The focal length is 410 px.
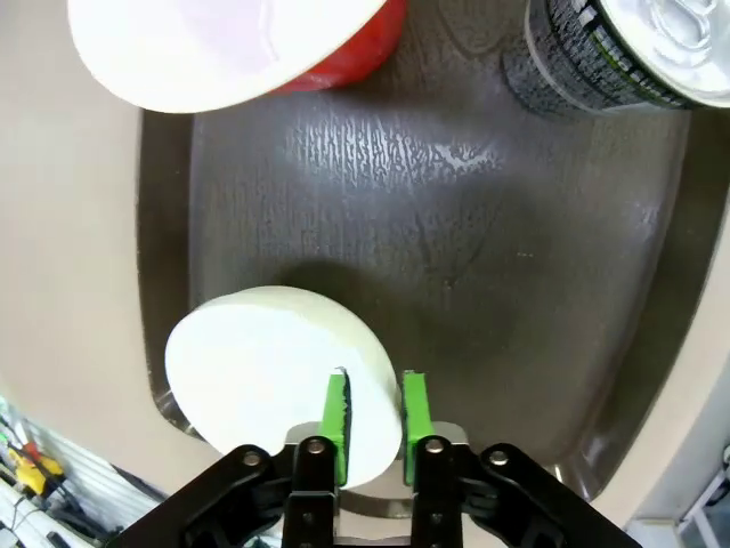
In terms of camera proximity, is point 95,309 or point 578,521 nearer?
point 578,521

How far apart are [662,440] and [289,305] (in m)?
0.27

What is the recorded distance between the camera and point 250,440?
17.3 cm

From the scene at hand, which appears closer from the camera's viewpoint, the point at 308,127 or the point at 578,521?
the point at 578,521

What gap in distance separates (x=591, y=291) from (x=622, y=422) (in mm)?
84

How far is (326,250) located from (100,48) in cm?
14.6

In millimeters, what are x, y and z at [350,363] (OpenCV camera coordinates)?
(-5, 29, 147)

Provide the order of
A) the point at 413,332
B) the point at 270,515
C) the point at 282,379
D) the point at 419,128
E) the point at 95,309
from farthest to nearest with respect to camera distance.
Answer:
1. the point at 95,309
2. the point at 413,332
3. the point at 419,128
4. the point at 282,379
5. the point at 270,515

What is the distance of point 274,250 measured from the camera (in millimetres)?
215

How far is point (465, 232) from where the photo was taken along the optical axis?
0.644 ft

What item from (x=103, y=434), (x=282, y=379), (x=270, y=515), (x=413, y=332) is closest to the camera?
(x=270, y=515)

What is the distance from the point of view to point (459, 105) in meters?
0.18

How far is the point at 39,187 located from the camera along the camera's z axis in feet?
0.76

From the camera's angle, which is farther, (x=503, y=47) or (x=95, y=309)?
(x=95, y=309)

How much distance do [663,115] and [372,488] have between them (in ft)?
0.88

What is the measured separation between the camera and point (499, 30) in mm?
160

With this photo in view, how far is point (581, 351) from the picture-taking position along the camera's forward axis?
0.682 ft

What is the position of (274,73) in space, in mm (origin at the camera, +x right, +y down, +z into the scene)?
(-19, -42, 75)

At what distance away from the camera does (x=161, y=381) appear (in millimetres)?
232

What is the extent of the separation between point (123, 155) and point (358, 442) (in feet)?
0.68

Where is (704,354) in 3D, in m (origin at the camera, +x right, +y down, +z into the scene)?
(0.214, 0.045, 0.197)

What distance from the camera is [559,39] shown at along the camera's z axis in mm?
83

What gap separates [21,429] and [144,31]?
88.3cm
